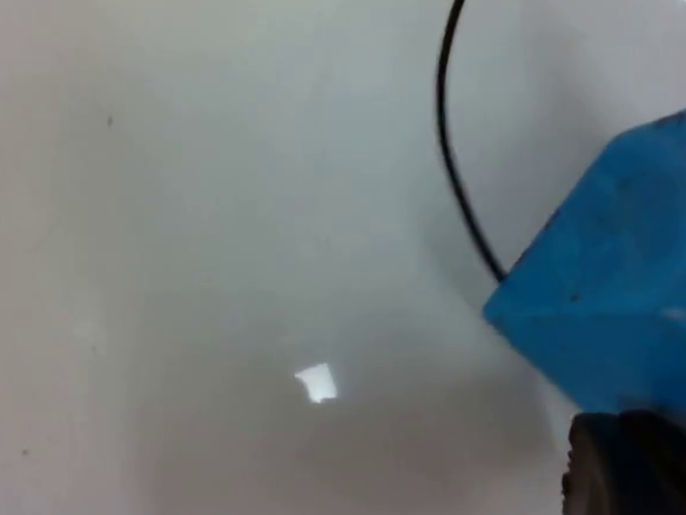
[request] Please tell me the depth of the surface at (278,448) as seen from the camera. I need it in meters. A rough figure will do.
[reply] Around 0.13 meters
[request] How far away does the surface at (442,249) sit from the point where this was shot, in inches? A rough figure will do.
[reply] Around 6 inches
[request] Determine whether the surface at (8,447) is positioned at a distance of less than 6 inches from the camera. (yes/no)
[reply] Yes
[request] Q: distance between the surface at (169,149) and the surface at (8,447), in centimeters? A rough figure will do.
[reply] Around 6 centimeters
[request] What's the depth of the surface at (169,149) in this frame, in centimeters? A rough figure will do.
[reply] Around 13 centimeters
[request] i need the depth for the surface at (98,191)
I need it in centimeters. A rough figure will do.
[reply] Around 13 centimeters
